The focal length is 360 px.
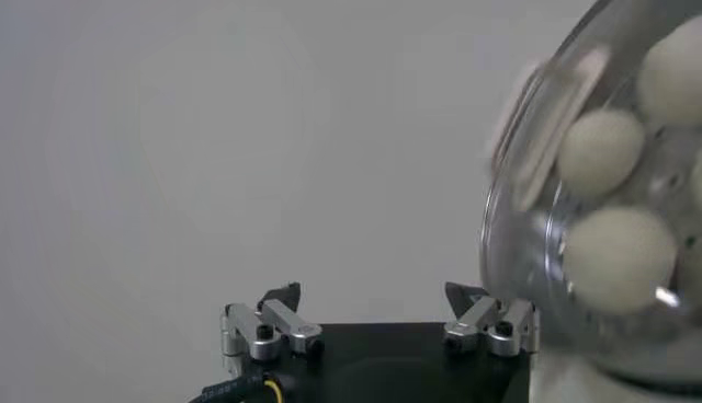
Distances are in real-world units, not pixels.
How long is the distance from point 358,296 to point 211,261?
10.13 inches

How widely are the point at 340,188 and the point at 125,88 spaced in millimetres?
397

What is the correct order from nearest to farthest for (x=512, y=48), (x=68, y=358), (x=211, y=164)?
(x=512, y=48), (x=211, y=164), (x=68, y=358)

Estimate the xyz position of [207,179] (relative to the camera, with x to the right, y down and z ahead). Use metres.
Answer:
(-0.240, -0.048, 0.605)

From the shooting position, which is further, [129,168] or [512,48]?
[129,168]

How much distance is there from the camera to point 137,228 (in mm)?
621

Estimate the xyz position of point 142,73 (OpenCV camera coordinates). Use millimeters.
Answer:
(-346, -221, 594)

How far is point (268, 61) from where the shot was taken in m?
0.573

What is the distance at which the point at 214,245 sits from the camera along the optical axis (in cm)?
61.4

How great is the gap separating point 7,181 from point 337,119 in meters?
0.583

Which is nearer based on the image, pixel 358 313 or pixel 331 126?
pixel 331 126

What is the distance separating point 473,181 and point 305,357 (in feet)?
1.560

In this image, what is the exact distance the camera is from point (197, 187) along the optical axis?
608 mm

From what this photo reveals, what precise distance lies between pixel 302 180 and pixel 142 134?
0.933 feet

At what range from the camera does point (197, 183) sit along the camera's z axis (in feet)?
1.993

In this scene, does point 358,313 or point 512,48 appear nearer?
point 512,48

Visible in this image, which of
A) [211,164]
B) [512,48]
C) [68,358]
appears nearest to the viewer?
[512,48]

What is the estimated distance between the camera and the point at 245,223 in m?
0.605

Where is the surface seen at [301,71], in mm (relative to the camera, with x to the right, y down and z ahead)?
(-79, -214, 569)

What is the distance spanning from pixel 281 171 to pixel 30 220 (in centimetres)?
45.8

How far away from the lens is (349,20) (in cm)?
55.0

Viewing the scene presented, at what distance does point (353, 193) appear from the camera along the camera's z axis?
23.00 inches

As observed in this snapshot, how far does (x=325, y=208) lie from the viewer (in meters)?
0.591
